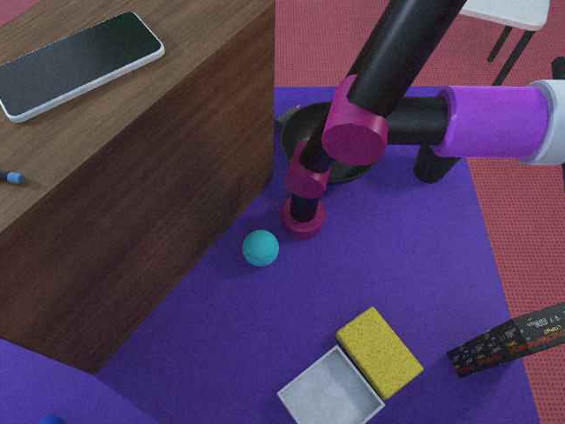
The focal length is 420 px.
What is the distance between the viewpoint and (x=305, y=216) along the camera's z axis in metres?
0.649

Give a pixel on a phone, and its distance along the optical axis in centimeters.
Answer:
[73, 65], 38.1 centimeters

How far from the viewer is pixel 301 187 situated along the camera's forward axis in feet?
1.847

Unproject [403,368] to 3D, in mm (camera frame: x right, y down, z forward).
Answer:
(163, 212, 573)

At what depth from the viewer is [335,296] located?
645 millimetres

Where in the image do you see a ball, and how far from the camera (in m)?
(260, 247), 0.621 m

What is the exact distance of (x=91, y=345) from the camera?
0.521 m

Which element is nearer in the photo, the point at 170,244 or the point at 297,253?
the point at 170,244

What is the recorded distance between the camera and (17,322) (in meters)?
0.377

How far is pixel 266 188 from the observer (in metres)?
0.736

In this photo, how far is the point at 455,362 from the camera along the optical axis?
0.590 metres

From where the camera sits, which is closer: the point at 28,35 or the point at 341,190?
the point at 28,35

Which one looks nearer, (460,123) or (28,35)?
(460,123)

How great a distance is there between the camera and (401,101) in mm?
362

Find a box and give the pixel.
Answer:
(526,336)

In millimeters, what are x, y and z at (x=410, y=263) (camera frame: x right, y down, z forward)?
(203, 82, 676)

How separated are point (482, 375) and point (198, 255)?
444 mm

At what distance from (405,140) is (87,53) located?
307 millimetres

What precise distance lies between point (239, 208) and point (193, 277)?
0.136 m

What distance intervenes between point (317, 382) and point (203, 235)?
0.265 meters
